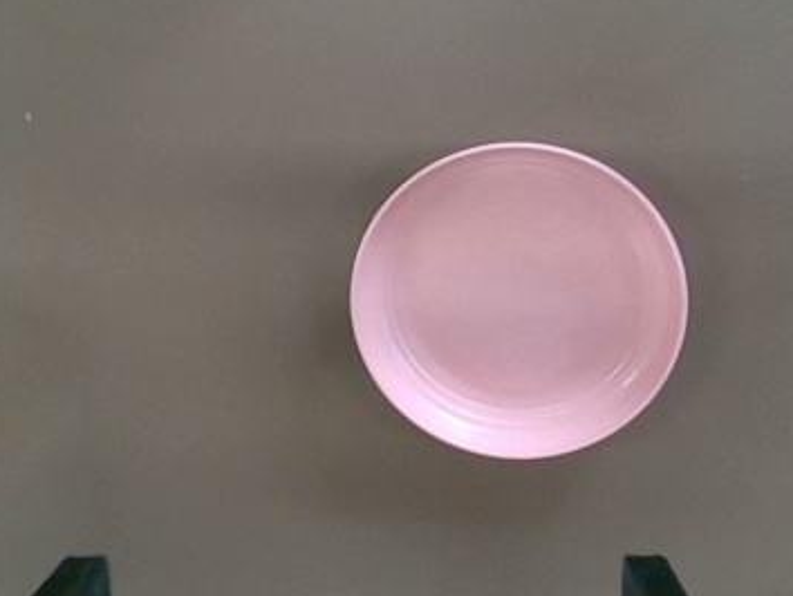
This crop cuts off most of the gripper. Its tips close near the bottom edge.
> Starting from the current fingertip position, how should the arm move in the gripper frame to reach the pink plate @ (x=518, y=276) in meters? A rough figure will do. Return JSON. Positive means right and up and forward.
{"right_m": 0.07, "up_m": 0.01, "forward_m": 0.37}
